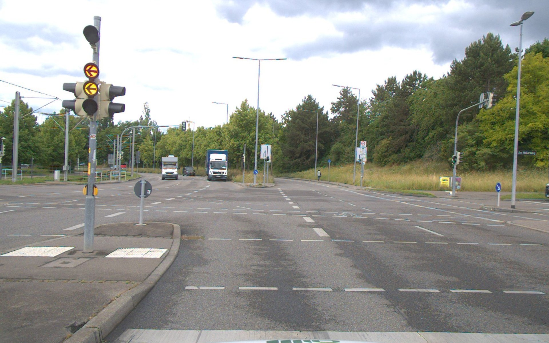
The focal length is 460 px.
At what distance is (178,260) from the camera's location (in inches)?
304

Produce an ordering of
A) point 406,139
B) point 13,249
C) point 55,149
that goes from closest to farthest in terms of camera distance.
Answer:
point 13,249
point 406,139
point 55,149

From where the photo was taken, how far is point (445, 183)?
38.3 meters

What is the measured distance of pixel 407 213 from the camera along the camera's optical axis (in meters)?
17.4

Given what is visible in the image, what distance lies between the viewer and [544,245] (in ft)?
32.6

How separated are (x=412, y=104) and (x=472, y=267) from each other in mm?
62474

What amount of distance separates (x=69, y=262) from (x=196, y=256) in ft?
6.63

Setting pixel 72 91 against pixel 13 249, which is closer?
pixel 72 91

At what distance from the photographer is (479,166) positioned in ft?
159

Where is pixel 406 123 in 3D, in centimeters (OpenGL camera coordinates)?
(1923, 650, -6968)

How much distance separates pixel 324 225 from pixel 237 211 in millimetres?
4557

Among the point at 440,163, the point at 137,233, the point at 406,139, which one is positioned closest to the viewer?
the point at 137,233

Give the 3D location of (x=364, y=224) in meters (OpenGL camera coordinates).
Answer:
(2.46, -1.53, -13.32)

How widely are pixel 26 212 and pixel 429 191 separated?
99.7ft

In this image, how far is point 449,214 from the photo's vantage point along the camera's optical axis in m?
17.3

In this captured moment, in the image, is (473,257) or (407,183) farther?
(407,183)

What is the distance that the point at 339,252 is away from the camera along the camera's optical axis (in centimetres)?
865

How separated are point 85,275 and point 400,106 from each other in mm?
67680

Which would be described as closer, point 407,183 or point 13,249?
point 13,249

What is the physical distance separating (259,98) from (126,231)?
33413 millimetres

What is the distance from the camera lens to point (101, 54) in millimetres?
7919

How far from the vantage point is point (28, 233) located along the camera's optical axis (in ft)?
34.4

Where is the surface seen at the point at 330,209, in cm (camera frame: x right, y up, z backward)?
(214, -159, -1905)
